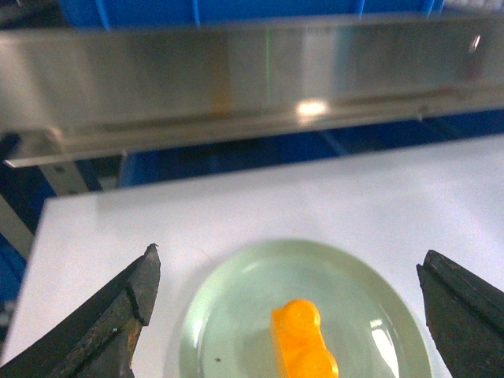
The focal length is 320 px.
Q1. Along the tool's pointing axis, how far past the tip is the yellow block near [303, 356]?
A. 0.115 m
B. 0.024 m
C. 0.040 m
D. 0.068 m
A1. C.

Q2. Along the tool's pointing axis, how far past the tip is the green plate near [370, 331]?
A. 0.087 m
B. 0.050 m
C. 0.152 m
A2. A.

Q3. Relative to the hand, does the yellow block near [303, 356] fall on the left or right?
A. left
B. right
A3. B.

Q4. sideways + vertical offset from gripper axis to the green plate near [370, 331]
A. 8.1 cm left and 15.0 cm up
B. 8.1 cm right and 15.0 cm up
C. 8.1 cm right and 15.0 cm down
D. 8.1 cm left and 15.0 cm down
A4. C.

